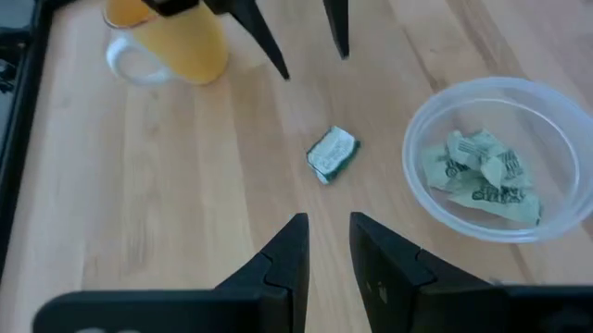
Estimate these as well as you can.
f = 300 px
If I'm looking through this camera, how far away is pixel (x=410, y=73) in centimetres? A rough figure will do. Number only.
27
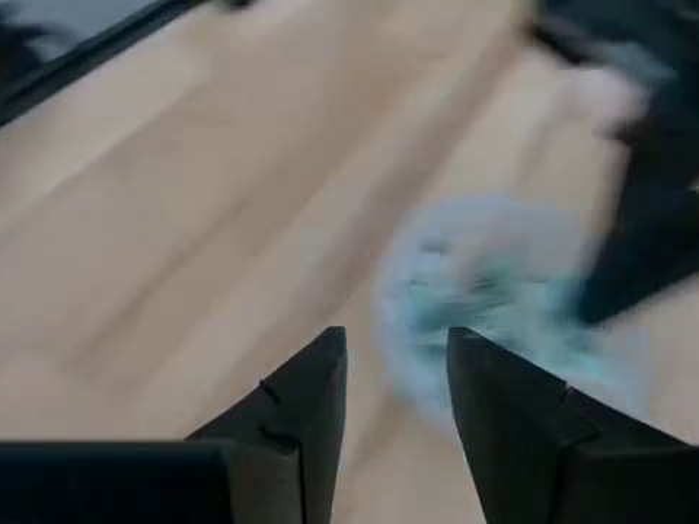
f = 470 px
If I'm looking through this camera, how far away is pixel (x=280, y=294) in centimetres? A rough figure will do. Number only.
22
